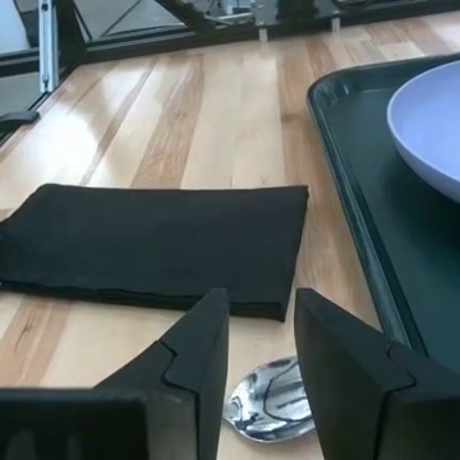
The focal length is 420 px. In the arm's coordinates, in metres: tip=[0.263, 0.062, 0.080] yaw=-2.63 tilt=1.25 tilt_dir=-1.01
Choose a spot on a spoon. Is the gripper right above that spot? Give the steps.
Spoon: at (258, 396)
Going straight down, the gripper lands: below the picture
Offset right in the picture ≈ -0.006 m
Offset up in the picture ≈ 0.028 m
Picture right, in the arm's axes = (cos(yaw), sin(yaw)) = (cos(-2.63), sin(-2.63)) = (-0.872, -0.490)
Picture up, in the arm's axes = (-sin(yaw), cos(yaw)) = (0.490, -0.872)
Move = offset right × picture right + offset up × picture up = -0.006 × (-0.872, -0.490) + 0.028 × (0.490, -0.872) = (0.019, -0.021) m
Target = tip + move = (0.263, 0.062) + (0.019, -0.021) = (0.282, 0.041) m
Length of the move = √(0.019² + (-0.021)²) = 0.028 m
Lined up (within 0.02 m)? 0.028 ≥ 0.02, so no
